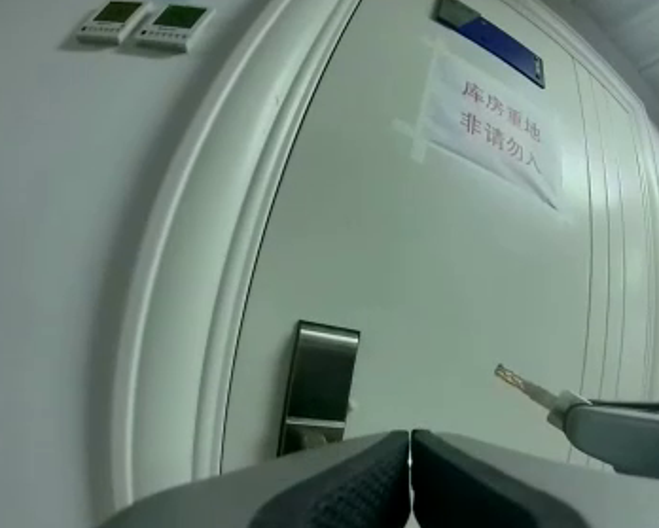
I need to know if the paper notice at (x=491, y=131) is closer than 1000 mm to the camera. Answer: yes
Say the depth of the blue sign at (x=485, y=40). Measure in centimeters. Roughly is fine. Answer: 45 cm
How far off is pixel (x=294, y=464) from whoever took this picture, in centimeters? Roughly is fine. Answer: 7 cm
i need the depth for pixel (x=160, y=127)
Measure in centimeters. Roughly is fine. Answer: 32 cm
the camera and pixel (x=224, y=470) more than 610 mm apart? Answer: no
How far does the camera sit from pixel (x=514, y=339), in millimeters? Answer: 350 mm
